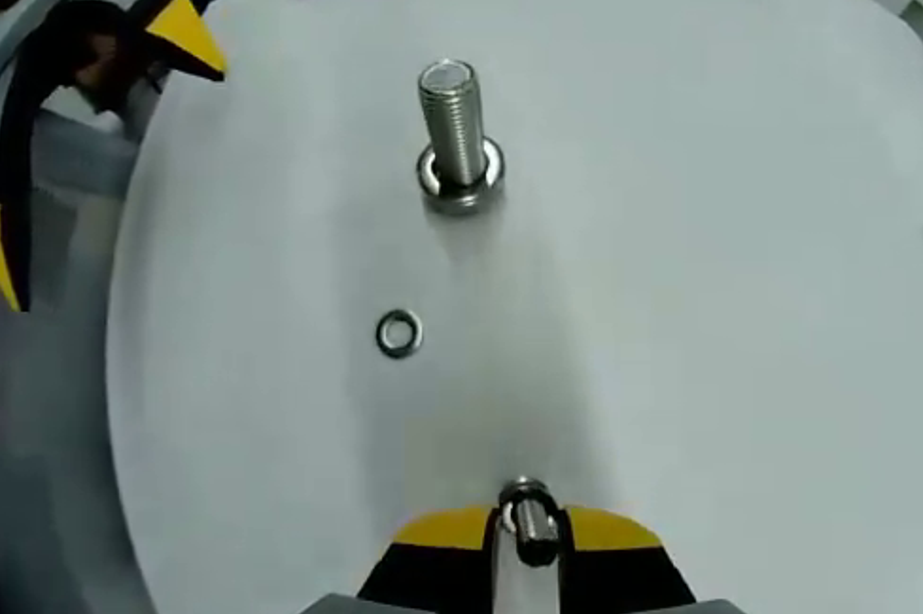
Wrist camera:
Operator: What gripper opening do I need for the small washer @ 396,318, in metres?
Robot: 0.02
